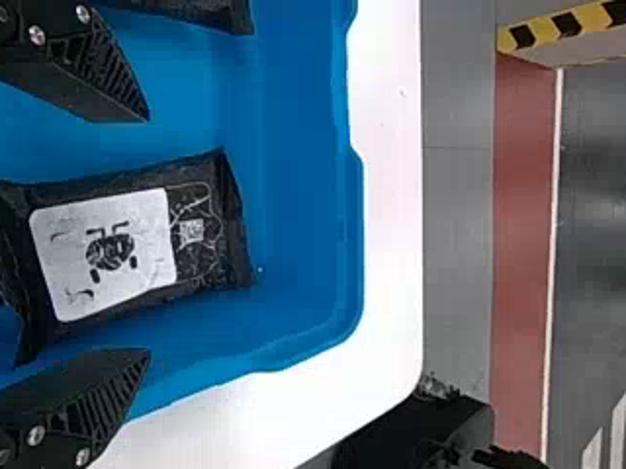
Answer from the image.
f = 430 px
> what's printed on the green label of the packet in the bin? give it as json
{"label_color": "white, not green", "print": "a dark bug-like drawing"}
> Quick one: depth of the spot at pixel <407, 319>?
46.5 cm
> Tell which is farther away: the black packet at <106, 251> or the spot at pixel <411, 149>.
the spot at pixel <411, 149>
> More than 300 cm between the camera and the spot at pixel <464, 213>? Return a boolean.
false
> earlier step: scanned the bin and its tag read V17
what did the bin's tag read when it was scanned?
V17
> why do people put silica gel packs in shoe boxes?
they soak up moisture so the shoes don't get damp or moldy.
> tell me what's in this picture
a gripper is reaching into a blue plastic bin on a white table, with a black packet that has a white label lying inside.
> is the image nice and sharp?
no, it's a bit blurry
